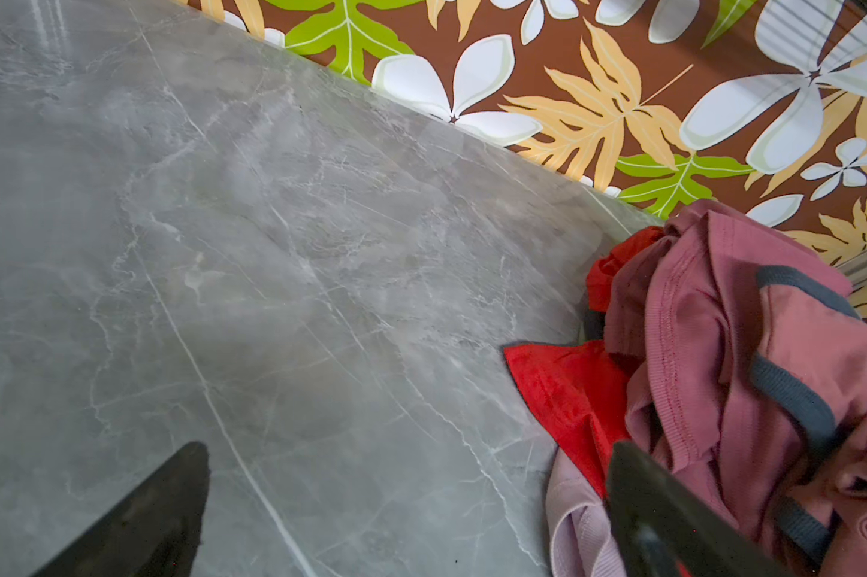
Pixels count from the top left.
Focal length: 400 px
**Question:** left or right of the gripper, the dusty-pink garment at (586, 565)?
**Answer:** Right.

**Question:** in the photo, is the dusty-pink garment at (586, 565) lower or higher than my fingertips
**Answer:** Lower.

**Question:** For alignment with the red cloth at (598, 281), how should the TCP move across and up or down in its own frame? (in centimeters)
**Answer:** Right by 18.6 centimeters / down by 11.8 centimeters.

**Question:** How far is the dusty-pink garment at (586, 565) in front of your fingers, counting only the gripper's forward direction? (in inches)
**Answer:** 2.9 inches.

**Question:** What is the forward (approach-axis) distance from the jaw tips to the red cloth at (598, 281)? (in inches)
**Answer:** 10.3 inches.

